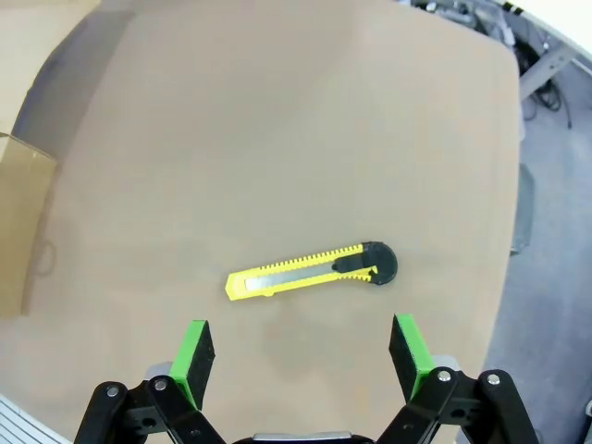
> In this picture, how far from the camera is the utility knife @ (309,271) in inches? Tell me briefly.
It's 11.1 inches away.
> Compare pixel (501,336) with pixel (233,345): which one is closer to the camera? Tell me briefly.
Pixel (233,345), it seems.
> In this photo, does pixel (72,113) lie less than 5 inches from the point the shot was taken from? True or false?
false
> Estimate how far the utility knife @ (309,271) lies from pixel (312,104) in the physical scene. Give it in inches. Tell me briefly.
I get 6.2 inches.
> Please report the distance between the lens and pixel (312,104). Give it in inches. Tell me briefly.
Pixel (312,104) sits about 12.0 inches away.
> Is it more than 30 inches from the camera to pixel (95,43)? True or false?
false
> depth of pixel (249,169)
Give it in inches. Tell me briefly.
Somewhere near 11.7 inches.
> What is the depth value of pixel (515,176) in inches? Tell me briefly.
11.8 inches or so.
